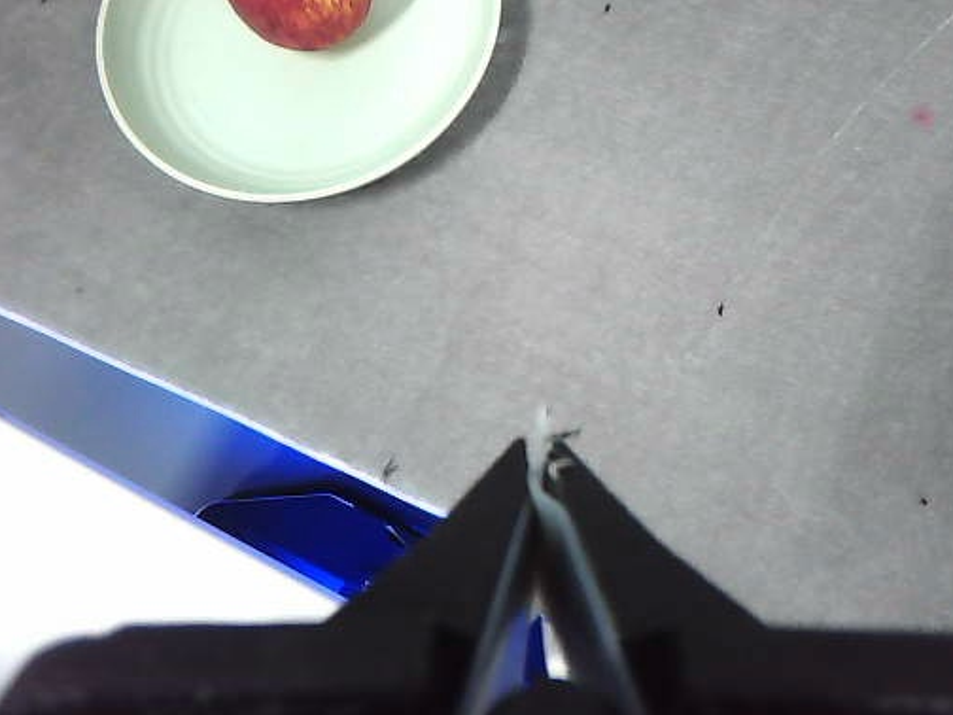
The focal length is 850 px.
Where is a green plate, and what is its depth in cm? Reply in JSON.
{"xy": [250, 120], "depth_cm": 42.1}
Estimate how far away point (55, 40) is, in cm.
45.0
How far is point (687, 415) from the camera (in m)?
0.370
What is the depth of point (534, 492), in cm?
10.9
